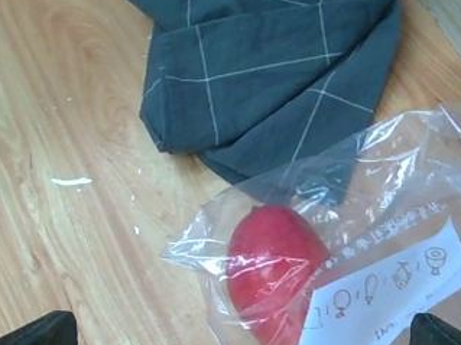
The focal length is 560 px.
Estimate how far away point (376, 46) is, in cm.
38.9
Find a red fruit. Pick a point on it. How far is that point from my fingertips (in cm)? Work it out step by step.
Where the fingertips would meet: at (240, 328), depth ≈ 14.9 cm
Red fruit: at (276, 251), depth ≈ 32.5 cm
Ahead = object depth - fingertip depth = 32.5 - 14.9 = 17.6 cm
Right of the fingertips ≈ 1.3 cm
Down from the fingertips ≈ -2.1 cm
Straight-line distance = √(ahead² + right² + down²) = √(17.6² + 1.3² + (-2.1)²) = 17.8 cm
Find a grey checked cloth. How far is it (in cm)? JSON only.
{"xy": [273, 6], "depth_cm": 40.6}
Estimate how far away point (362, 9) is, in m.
0.389
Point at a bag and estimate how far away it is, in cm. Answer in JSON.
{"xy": [450, 221], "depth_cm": 25.6}
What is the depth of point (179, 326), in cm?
38.5
